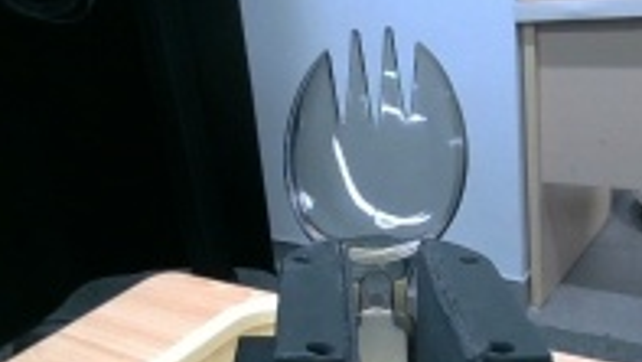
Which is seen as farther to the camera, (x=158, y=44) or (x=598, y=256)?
(x=598, y=256)

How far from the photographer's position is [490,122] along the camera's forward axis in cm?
158.8

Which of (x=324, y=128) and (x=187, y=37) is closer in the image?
(x=324, y=128)

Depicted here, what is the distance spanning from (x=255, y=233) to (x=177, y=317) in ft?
4.087

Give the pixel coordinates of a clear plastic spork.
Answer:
(376,158)

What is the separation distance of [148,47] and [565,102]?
931 millimetres

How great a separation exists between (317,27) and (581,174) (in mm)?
711

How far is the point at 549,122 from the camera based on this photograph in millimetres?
1526

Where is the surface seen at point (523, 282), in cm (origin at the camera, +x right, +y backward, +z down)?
(48.2, -167.4, 24.3)

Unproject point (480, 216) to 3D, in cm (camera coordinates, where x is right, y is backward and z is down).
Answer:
(37.9, -168.6, 8.8)

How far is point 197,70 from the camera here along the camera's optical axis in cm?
174.4

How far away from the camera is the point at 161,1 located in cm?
163.5

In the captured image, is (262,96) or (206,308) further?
(262,96)

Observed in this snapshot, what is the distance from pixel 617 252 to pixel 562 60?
682mm

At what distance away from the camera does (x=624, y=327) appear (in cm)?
155.4

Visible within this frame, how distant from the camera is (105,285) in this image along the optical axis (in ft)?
5.621

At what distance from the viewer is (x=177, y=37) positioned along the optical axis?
168.6cm

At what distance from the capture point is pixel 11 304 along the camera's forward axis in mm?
1520
